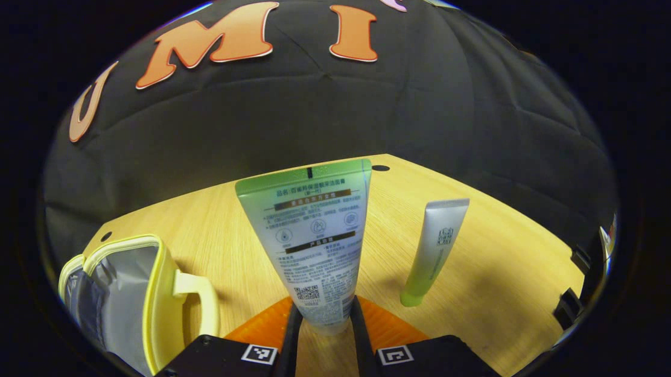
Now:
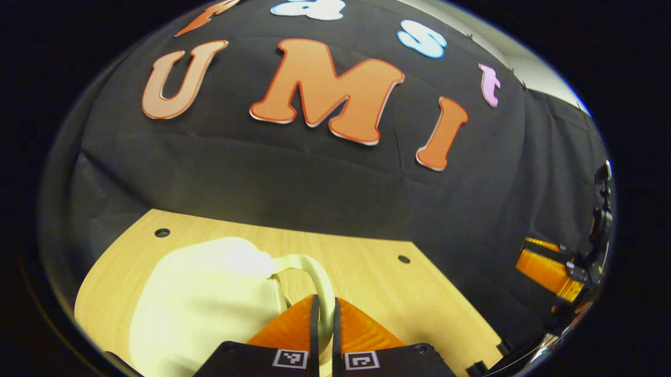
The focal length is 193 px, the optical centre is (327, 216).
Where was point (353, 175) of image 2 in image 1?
[261, 90]
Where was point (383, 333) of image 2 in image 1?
on the gripper
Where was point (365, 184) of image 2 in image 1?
[282, 95]
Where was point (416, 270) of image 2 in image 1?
[404, 177]
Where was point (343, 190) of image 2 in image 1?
[258, 110]
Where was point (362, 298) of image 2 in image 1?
hidden
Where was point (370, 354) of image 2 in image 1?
on the gripper
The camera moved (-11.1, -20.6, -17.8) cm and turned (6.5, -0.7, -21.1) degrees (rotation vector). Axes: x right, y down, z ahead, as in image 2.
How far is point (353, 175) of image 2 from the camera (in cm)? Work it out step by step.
Same point in image 1: (261, 90)
Lens distortion: too large to triangulate
Estimated depth ≈ 58.9 cm
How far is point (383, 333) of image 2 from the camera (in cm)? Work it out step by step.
Same point in image 1: it moves with the camera, so can't triangulate
Estimated depth ≈ 8.3 cm
